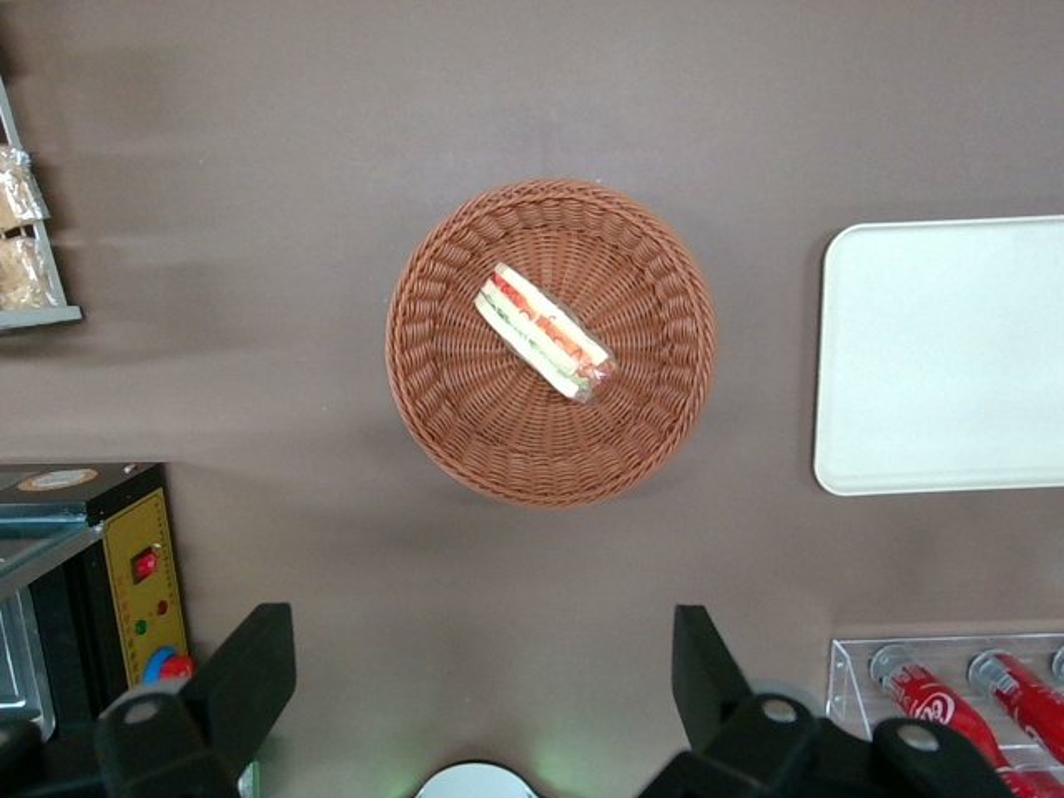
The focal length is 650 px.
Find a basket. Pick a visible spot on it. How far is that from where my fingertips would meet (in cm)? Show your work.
Where the fingertips would meet: pixel (488, 614), depth ≈ 16.3 cm
Basket: pixel (486, 416), depth ≈ 63.0 cm
Forward = object depth − fingertip depth = 63.0 − 16.3 = 46.7 cm
Right of the fingertips ≈ -3.7 cm
Down from the fingertips ≈ -4.4 cm
Distance = √(forward² + right² + down²) = √(46.7² + (-3.7)² + (-4.4)²) = 47.1 cm
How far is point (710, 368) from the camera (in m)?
0.57
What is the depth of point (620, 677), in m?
0.70
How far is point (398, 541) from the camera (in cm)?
67.2
